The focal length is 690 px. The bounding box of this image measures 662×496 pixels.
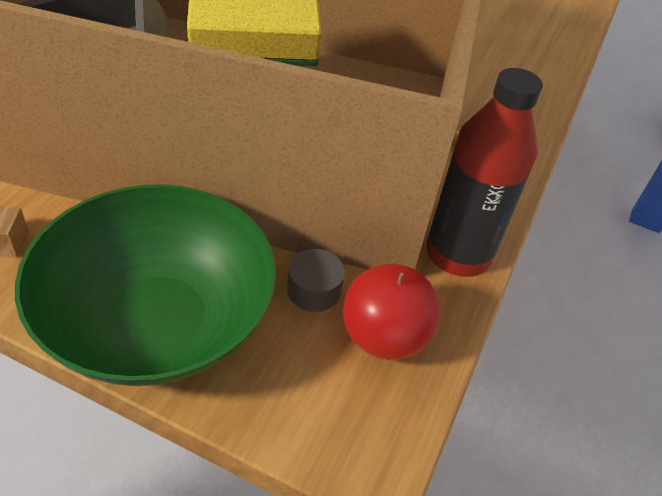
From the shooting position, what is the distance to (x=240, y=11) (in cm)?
58.5

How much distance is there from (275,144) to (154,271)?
0.14 meters

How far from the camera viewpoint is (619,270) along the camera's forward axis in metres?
1.87

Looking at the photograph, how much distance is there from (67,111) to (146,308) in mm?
156

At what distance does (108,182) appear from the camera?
553 mm

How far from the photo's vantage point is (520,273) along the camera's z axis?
1.82 meters

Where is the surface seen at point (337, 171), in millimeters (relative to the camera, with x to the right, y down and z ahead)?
(5, -54, 489)

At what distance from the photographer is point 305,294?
1.676 ft

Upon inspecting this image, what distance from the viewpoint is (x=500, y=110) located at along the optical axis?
1.515ft

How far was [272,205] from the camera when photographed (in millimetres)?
529

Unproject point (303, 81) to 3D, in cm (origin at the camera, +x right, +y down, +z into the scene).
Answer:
(-1.7, -10.7, 44.0)

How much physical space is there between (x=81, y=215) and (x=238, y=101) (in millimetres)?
147

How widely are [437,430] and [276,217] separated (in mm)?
201

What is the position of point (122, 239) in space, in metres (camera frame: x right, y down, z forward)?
(-0.159, -0.006, 0.527)

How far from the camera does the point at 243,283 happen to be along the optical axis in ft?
1.67

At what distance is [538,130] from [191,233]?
0.38 metres

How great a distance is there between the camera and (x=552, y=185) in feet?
6.81

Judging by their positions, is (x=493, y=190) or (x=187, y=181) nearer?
(x=493, y=190)

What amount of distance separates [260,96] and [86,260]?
18.2 cm
